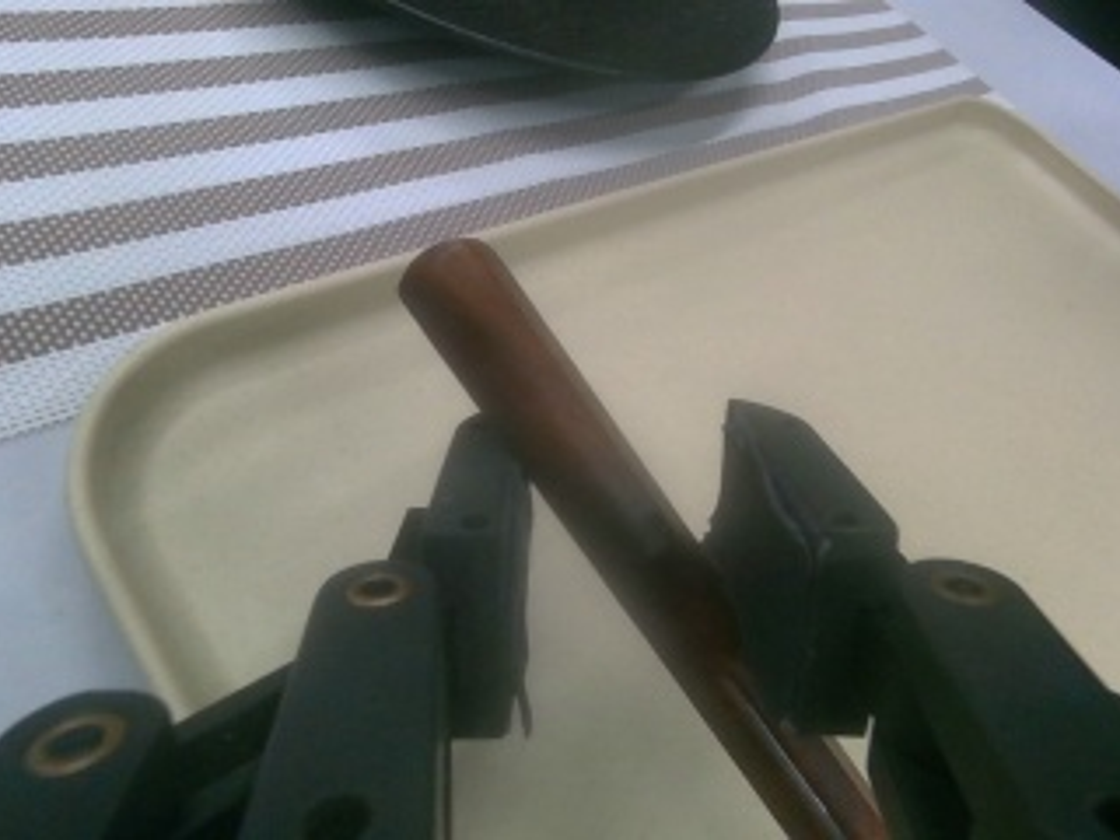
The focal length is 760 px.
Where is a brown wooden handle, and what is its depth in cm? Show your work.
Pixel: (512, 344)
Opposite edges: (607, 579), (685, 525)
Size in the image = √((685 − 607)² + (579 − 525)²) = 95 px
Actual size ≈ 1.1 cm
Distance = focal length × actual size / size in the image = 760 × 1.1 / 95 = 8.8 cm
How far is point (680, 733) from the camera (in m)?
0.134
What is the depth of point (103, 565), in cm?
10.8
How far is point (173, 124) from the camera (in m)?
0.179
